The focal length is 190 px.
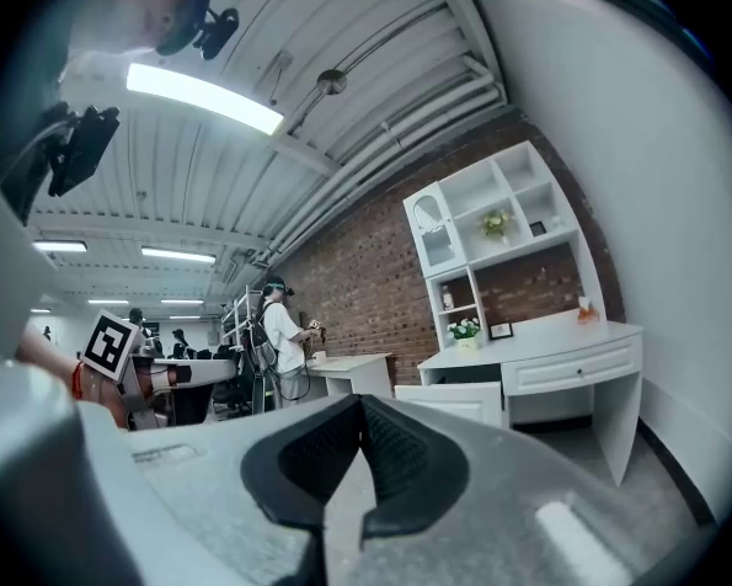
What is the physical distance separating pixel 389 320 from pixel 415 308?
298 mm

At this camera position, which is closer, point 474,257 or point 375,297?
point 474,257

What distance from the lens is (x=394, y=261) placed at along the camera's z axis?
1.79m

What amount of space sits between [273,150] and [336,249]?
4.418ft

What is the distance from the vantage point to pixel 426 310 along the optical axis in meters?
1.56

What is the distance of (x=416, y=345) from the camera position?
159.1 centimetres

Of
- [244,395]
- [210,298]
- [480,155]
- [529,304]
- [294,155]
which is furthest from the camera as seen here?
[210,298]

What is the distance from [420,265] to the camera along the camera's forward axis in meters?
1.62

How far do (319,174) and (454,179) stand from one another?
163.3 centimetres

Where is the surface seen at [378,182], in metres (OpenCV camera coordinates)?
(0.143, -1.253, 1.950)

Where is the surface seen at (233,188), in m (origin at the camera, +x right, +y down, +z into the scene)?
(-1.656, -1.329, 1.874)

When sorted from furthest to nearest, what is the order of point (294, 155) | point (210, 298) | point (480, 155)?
1. point (210, 298)
2. point (294, 155)
3. point (480, 155)

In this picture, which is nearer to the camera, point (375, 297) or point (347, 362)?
point (347, 362)

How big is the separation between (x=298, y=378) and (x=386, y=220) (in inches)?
67.79

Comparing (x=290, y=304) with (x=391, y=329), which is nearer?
(x=391, y=329)

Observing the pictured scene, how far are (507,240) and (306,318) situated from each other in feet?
8.39

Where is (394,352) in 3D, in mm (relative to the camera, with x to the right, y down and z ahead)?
(274, 574, 1725)

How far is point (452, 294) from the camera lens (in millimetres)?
1404

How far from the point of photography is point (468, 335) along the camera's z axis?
94.6 cm

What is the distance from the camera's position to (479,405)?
1.580 feet

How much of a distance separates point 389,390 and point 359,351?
22.40 inches

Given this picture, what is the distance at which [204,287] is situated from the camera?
13.427 feet

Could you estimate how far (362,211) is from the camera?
2.09m
